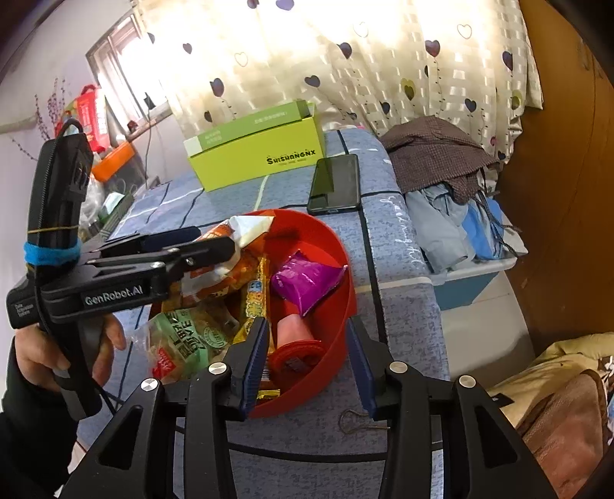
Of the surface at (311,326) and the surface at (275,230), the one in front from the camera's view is the surface at (311,326).
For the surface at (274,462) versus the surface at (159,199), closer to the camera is the surface at (274,462).
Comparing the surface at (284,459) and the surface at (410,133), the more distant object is the surface at (410,133).
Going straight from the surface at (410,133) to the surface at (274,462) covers 66.1 centimeters.
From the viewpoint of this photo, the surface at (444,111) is 56.8 centimeters away.
